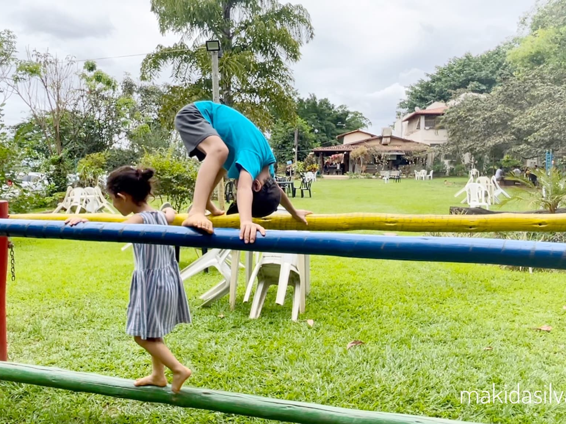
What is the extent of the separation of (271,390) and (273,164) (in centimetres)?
129

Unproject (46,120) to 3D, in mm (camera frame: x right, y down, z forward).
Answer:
(-9114, -3546, 17896)

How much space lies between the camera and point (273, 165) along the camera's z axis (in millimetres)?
2543

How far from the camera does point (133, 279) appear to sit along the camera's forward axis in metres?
1.99

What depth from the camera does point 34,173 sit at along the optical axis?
13638mm

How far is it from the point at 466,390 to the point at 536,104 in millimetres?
18790

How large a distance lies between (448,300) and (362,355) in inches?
63.4

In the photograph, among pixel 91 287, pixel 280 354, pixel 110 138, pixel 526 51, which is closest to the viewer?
pixel 280 354

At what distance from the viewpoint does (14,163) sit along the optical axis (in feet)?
26.6

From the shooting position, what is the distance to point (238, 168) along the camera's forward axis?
7.20ft

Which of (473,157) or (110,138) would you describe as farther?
(473,157)

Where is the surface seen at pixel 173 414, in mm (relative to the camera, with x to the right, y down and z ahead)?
(-585, 1085, 2490)

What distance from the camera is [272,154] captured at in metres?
2.47

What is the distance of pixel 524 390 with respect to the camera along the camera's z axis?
8.73 feet

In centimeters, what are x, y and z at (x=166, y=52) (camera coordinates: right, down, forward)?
(-367, -505, 1470)

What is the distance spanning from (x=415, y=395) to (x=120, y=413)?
1.61 m

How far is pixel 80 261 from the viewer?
20.7 feet

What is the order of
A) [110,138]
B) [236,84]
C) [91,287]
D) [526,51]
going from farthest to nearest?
[526,51] > [110,138] > [236,84] > [91,287]

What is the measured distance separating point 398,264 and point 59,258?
4722 millimetres

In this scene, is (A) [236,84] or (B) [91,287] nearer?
(B) [91,287]

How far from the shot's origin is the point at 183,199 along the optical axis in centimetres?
854

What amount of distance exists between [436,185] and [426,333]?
19.7 m

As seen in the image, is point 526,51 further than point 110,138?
Yes
